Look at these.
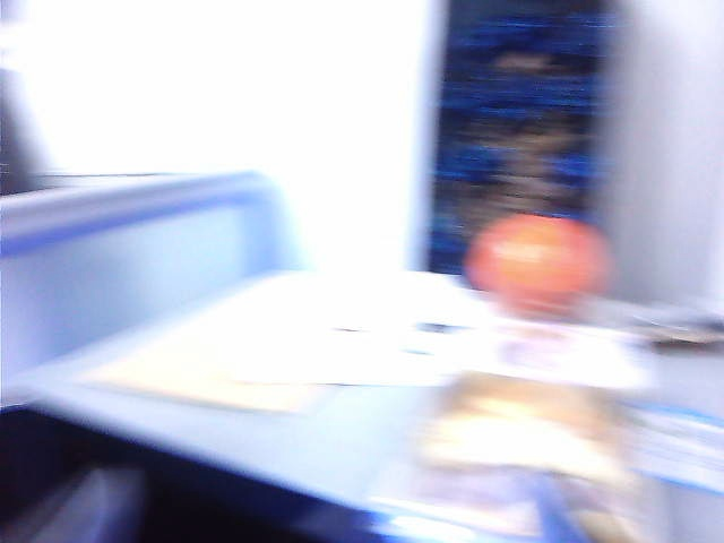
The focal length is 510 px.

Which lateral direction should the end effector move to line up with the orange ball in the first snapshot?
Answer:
right
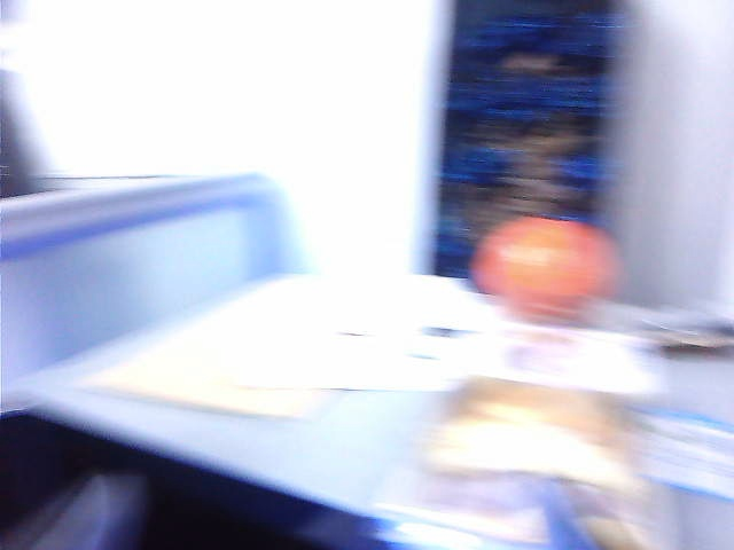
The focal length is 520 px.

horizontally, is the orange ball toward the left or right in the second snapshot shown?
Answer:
right
